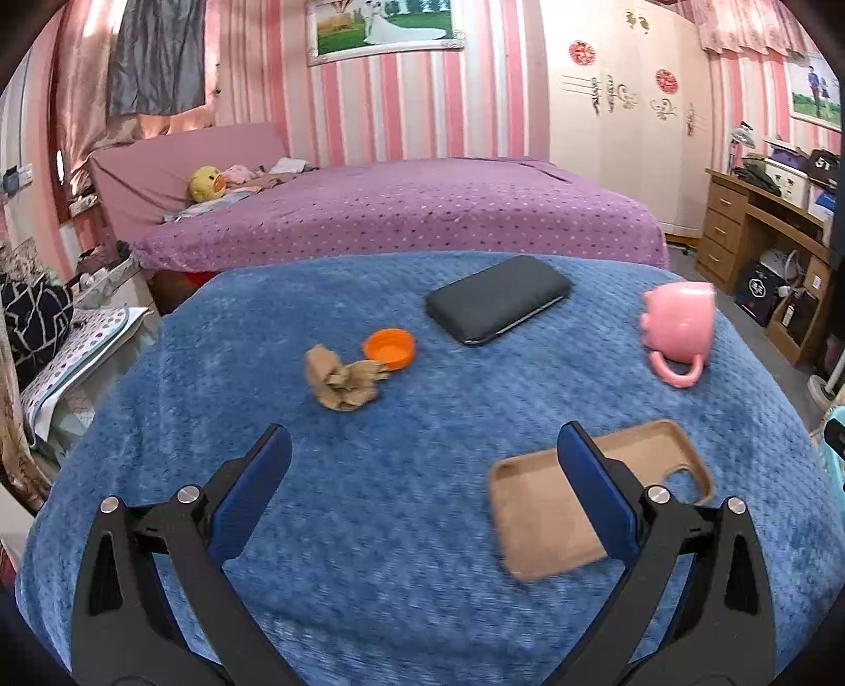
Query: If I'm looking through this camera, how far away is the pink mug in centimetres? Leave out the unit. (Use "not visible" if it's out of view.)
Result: 21.5
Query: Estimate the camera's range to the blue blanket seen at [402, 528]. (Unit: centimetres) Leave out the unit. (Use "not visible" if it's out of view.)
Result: 15.2
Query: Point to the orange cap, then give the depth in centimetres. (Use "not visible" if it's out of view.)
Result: [390, 349], 27.3 cm
